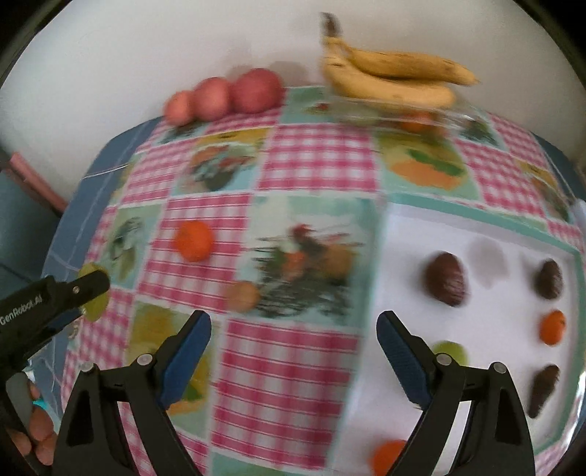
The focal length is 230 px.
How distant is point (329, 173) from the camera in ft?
0.698

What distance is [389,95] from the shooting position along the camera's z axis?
176 mm

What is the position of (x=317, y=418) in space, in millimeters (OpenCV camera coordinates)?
(19, 125, 133)

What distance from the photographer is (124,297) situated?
0.675 feet

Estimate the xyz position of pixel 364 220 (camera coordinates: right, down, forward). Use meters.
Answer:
(0.064, -0.027, 0.188)

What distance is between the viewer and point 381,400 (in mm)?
128

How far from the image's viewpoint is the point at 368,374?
13.8cm

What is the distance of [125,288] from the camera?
21.0cm

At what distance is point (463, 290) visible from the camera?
126 millimetres

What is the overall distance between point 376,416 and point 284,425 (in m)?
0.070

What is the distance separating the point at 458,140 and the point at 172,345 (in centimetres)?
36.1

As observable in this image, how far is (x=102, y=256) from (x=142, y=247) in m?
0.098

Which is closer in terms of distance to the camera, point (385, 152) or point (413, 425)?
point (413, 425)

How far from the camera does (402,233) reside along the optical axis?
6.84 inches

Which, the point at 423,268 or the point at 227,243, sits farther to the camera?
the point at 227,243

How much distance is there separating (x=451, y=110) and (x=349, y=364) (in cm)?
29.1

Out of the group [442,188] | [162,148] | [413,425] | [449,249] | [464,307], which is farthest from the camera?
[162,148]

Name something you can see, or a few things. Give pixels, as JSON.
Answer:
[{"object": "white tray", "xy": [487, 329]}]
